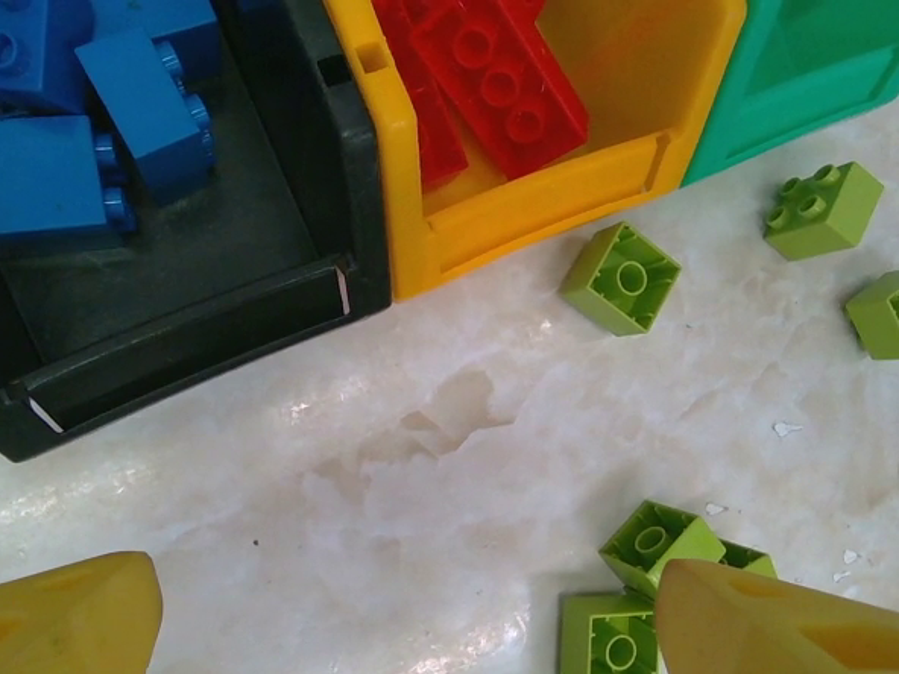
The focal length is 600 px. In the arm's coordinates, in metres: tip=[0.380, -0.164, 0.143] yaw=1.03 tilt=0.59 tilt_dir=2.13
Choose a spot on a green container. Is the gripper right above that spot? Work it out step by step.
Green container: pixel (835, 41)
Where the gripper would land: (304, 486)
Offset right in the picture: about 0.221 m
Offset up in the picture: about 0.188 m
Picture right, in the arm's axes = (cos(yaw), sin(yaw)) = (cos(1.03), sin(1.03)) = (0.515, 0.857)
Picture up, in the arm's axes = (-sin(yaw), cos(yaw)) = (-0.857, 0.515)
Move = offset right * picture right + offset up * picture up = 0.221 * (0.515, 0.857) + 0.188 * (-0.857, 0.515) = (-0.047, 0.286) m
New position = tip + move = (0.380, -0.164) + (-0.047, 0.286) = (0.333, 0.122) m
Length of the move = sqrt((-0.047)^2 + 0.286^2) = 0.290 m
Lined up (within 0.02 m)? 0.290 >= 0.02, so no
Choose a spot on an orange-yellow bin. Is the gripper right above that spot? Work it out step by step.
Orange-yellow bin: pixel (644, 61)
Where the gripper would land: (304, 486)
Offset right in the picture: about 0.107 m
Offset up in the picture: about 0.147 m
Picture right, in the arm's axes = (cos(yaw), sin(yaw)) = (cos(1.03), sin(1.03)) = (0.515, 0.857)
Picture up, in the arm's axes = (-sin(yaw), cos(yaw)) = (-0.857, 0.515)
Move = offset right * picture right + offset up * picture up = 0.107 * (0.515, 0.857) + 0.147 * (-0.857, 0.515) = (-0.071, 0.167) m
New position = tip + move = (0.380, -0.164) + (-0.071, 0.167) = (0.309, 0.003) m
Length of the move = sqrt((-0.071)^2 + 0.167^2) = 0.181 m
Lined up (within 0.02 m)? 0.181 >= 0.02, so no
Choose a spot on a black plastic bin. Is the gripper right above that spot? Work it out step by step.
Black plastic bin: pixel (289, 234)
Where the gripper would land: (304, 486)
Offset right in the picture: about -0.007 m
Offset up in the picture: about 0.090 m
Picture right, in the arm's axes = (cos(yaw), sin(yaw)) = (cos(1.03), sin(1.03)) = (0.515, 0.857)
Picture up, in the arm's axes = (-sin(yaw), cos(yaw)) = (-0.857, 0.515)
Move = offset right * picture right + offset up * picture up = -0.007 * (0.515, 0.857) + 0.090 * (-0.857, 0.515) = (-0.081, 0.040) m
New position = tip + move = (0.380, -0.164) + (-0.081, 0.040) = (0.299, -0.124) m
Length of the move = sqrt((-0.081)^2 + 0.040^2) = 0.090 m
Lined up (within 0.02 m)? 0.090 >= 0.02, so no
